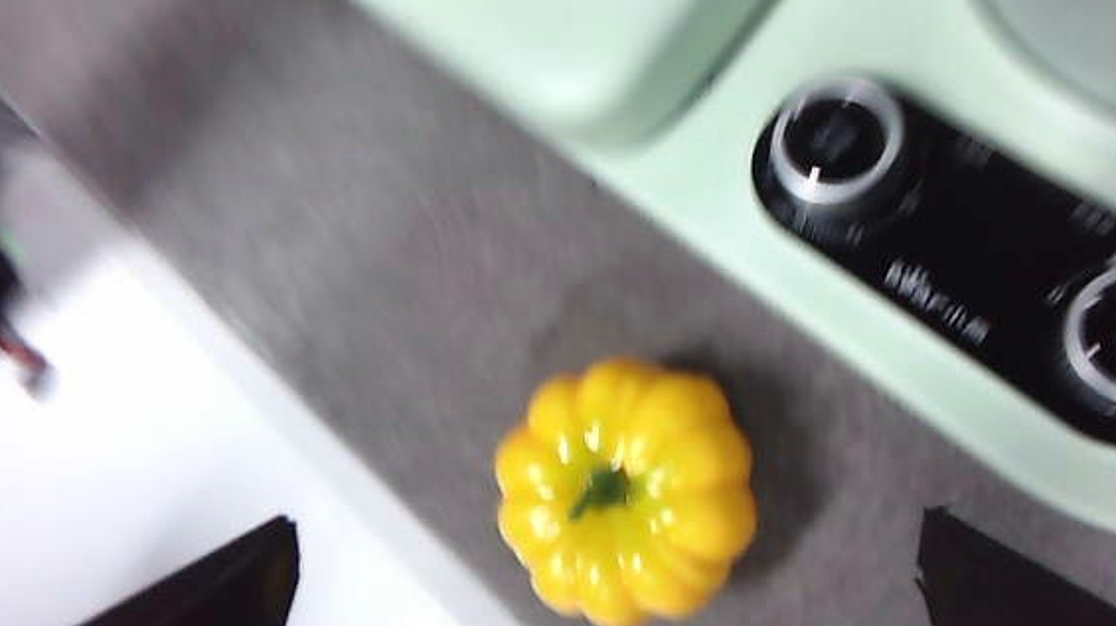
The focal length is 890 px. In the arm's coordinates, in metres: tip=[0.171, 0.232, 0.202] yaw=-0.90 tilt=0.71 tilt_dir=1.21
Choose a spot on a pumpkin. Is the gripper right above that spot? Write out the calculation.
Pumpkin: at (625, 490)
Spot straight below the gripper: (833, 540)
Offset right in the image ≈ -0.053 m
Offset up in the image ≈ 0.014 m
Image right, in the arm's axes = (cos(yaw), sin(yaw)) = (cos(-0.90), sin(-0.90)) = (0.622, -0.783)
Image up, in the arm's axes = (-sin(yaw), cos(yaw)) = (0.783, 0.622)
Move = offset right * image right + offset up * image up = -0.053 * (0.622, -0.783) + 0.014 * (0.783, 0.622) = (-0.022, 0.050) m
Target = tip + move = (0.171, 0.232) + (-0.022, 0.050) = (0.149, 0.282) m
Length of the move = sqrt((-0.022)^2 + 0.050^2) = 0.055 m
Lined up (within 0.02 m)? 0.055 >= 0.02, so no
